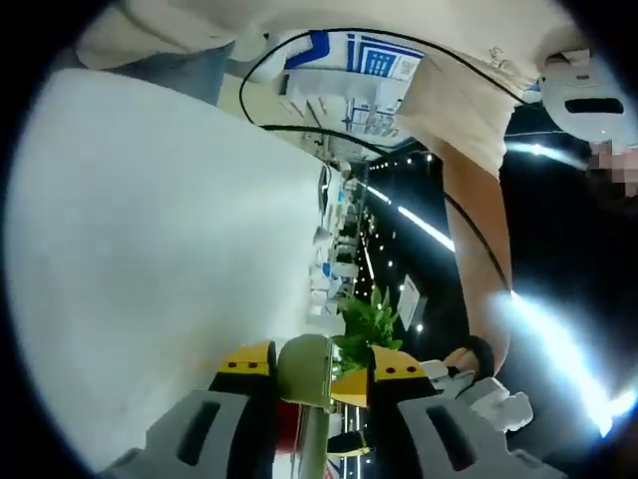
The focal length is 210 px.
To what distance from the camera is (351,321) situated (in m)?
0.62

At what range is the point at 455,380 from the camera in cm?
11.8

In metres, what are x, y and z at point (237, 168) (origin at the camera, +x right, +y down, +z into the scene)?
(-0.066, -0.056, 0.130)

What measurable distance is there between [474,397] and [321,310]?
0.71 metres

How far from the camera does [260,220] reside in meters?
0.20

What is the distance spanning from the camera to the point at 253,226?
0.596 feet

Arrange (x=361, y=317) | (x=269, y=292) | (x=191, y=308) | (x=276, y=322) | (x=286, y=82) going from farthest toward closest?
1. (x=286, y=82)
2. (x=361, y=317)
3. (x=276, y=322)
4. (x=269, y=292)
5. (x=191, y=308)

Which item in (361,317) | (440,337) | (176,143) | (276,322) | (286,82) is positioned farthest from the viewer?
(440,337)

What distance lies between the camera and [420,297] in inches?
149.17

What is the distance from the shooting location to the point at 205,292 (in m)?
0.11

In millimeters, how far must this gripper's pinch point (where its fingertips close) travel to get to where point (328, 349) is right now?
24

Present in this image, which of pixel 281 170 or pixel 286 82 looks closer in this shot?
pixel 281 170

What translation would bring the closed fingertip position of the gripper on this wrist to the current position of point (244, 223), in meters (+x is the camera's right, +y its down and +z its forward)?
(-0.082, -0.075, 0.033)

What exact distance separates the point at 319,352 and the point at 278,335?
25.9cm

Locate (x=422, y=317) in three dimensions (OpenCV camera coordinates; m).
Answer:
(1.849, 1.433, 3.864)

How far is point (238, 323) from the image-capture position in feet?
0.54

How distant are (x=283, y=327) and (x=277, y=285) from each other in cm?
11.8

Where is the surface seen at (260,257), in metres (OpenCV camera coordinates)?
(-0.074, 0.011, 0.212)

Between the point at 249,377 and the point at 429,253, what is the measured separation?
14.328 ft

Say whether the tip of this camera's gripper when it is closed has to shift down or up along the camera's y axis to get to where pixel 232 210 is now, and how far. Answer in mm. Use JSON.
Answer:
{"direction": "up", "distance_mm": 82}

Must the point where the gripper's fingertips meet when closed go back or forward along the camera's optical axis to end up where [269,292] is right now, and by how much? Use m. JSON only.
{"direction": "forward", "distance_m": 0.132}

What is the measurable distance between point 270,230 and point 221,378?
186mm

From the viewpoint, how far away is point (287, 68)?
1438 mm

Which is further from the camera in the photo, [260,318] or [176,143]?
[260,318]

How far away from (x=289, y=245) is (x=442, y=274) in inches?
148.70

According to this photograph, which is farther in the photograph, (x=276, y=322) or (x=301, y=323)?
(x=301, y=323)

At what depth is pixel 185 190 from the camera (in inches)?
3.18
